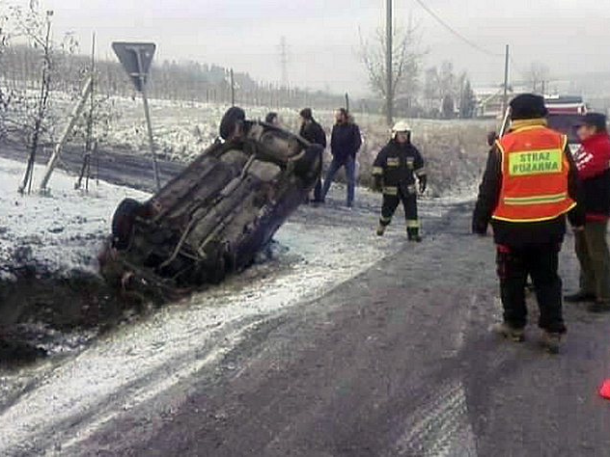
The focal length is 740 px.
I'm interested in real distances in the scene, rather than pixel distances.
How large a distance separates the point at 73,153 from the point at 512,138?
12162 millimetres

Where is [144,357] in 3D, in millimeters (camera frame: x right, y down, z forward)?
(-1127, 904, 5186)

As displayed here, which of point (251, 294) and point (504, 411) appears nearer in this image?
point (504, 411)

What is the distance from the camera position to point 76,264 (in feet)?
23.9

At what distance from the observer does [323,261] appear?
321 inches

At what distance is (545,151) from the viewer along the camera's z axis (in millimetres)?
5016

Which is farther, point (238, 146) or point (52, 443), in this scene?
point (238, 146)

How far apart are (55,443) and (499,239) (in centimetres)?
315

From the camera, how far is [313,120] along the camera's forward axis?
12.5 m

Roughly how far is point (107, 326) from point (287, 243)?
121 inches

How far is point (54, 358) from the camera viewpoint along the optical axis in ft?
18.6

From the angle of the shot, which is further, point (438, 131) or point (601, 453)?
point (438, 131)

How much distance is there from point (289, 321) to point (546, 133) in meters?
2.36

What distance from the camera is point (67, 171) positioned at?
12.2 m

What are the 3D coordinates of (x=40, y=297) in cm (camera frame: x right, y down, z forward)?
(-237, 62, 658)

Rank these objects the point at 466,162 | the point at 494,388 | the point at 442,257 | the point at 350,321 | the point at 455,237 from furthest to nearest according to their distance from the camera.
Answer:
the point at 466,162 > the point at 455,237 > the point at 442,257 > the point at 350,321 > the point at 494,388

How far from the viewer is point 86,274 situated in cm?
720

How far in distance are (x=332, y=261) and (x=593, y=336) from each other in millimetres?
3158

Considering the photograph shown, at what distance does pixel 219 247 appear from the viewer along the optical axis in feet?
23.8

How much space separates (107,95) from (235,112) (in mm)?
3113

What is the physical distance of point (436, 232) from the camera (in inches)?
418

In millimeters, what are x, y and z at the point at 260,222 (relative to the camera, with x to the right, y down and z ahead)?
(-463, -65, 7644)

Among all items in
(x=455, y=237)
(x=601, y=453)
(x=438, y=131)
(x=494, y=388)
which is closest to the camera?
(x=601, y=453)
